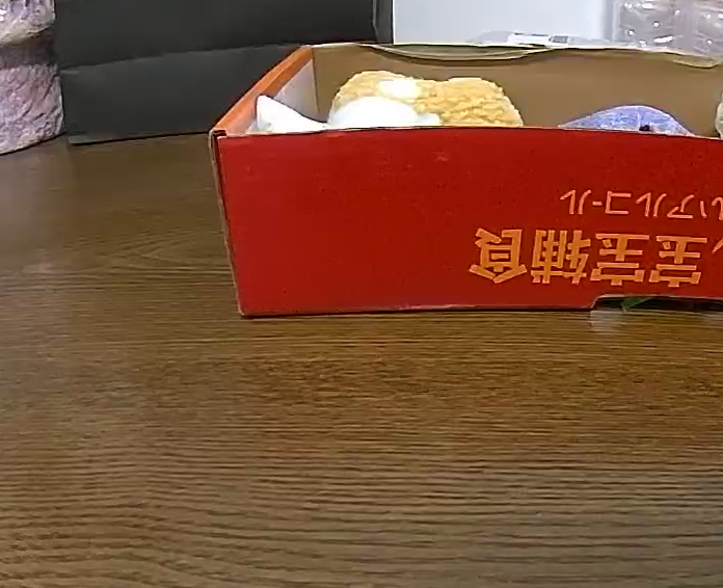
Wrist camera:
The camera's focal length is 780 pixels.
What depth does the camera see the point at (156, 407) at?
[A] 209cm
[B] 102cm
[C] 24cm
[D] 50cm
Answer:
[C] 24cm
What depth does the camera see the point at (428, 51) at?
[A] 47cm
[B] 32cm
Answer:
[A] 47cm
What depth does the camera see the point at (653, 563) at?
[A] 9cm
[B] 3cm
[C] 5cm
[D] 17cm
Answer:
[D] 17cm
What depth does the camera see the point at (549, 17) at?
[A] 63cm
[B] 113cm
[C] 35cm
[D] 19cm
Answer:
[A] 63cm
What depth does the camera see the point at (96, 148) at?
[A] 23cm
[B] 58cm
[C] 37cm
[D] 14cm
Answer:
[B] 58cm
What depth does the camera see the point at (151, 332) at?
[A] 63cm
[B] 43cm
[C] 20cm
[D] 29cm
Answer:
[D] 29cm
